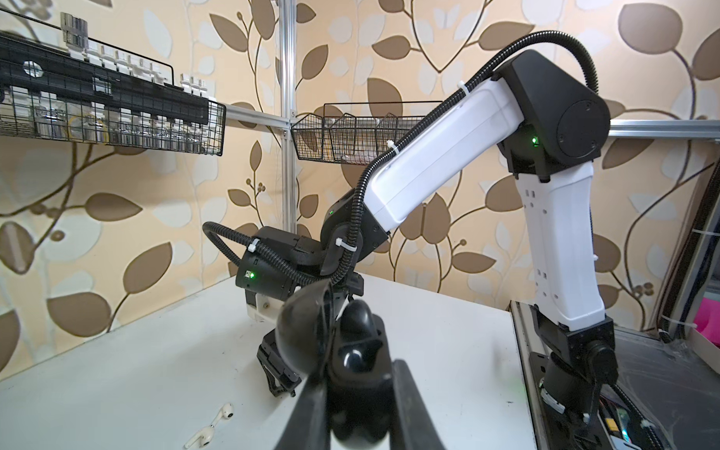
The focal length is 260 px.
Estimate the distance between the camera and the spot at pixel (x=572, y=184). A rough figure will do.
28 cm

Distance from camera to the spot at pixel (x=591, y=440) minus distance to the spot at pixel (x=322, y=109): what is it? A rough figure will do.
-49 cm

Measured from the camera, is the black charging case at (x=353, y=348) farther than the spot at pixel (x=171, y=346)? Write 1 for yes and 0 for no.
0

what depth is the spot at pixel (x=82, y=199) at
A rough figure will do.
45 cm

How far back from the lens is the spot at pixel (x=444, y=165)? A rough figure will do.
27 cm

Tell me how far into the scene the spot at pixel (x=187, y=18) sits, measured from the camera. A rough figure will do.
57 cm

